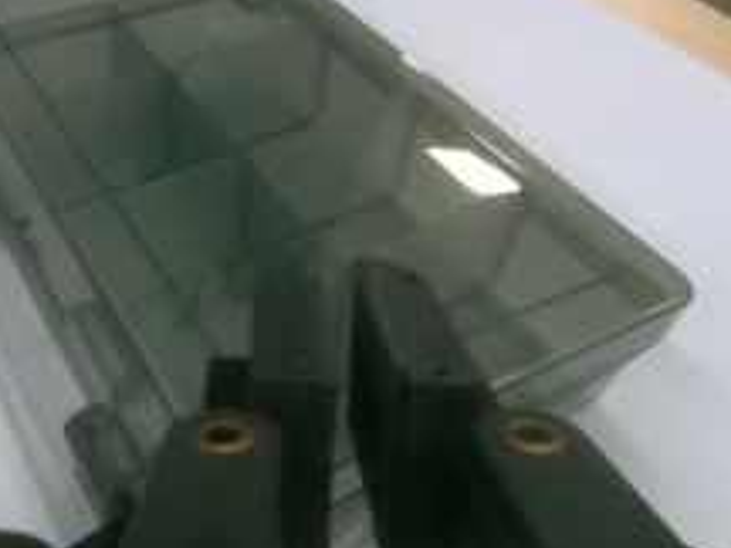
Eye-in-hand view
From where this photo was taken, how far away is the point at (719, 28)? Around 43 cm.
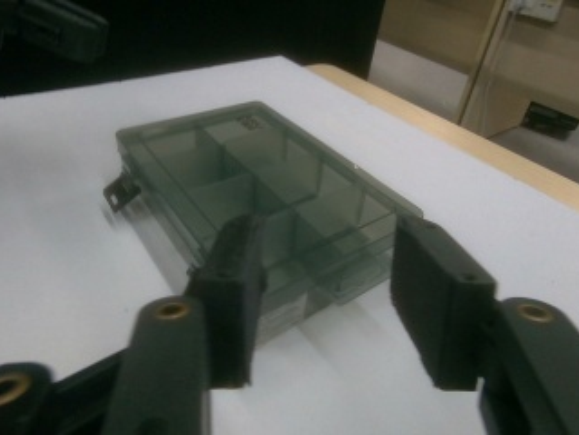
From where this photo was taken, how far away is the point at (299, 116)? Around 45 cm.
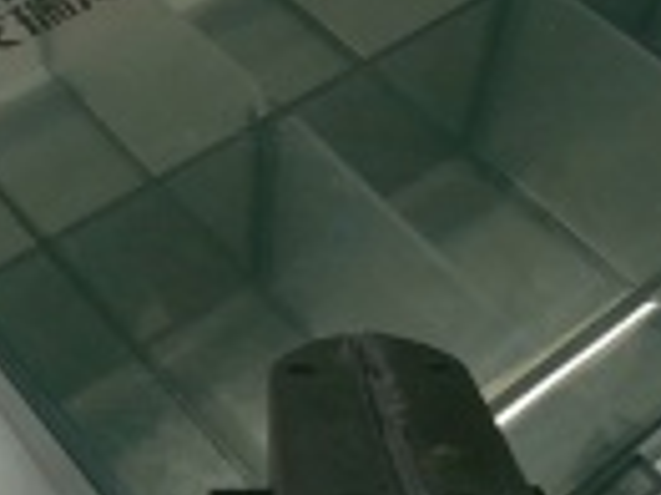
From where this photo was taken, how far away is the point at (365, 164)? Around 18 cm.
